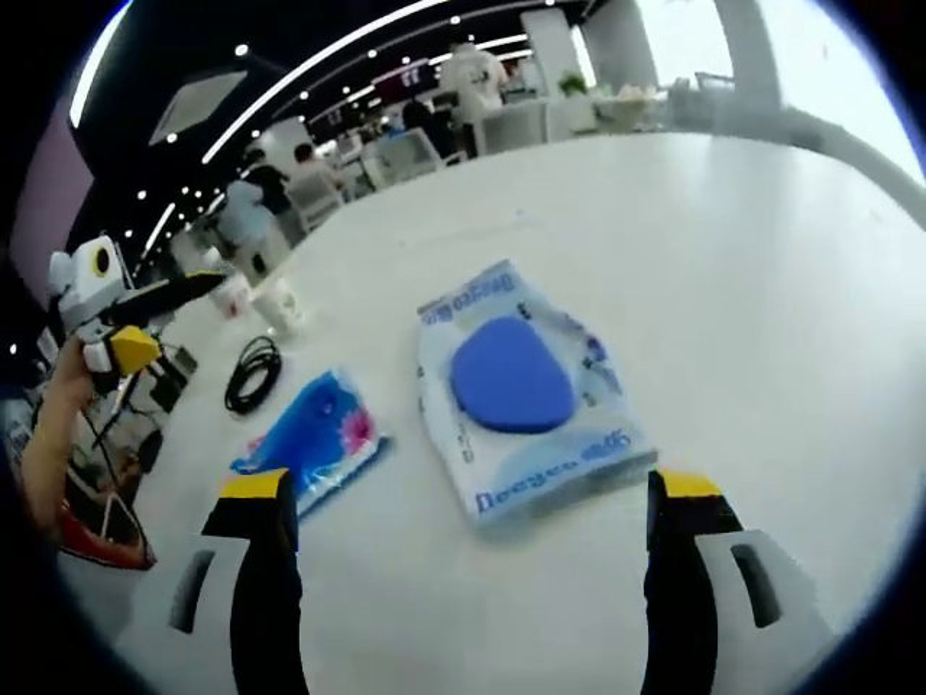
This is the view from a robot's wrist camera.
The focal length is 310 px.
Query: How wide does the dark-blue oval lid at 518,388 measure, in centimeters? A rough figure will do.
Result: 7 cm.
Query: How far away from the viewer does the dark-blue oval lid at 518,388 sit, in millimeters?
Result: 194 mm.
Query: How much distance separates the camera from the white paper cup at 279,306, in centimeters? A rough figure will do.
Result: 36 cm.
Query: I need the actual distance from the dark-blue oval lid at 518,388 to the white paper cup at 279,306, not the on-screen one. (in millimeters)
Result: 345 mm.
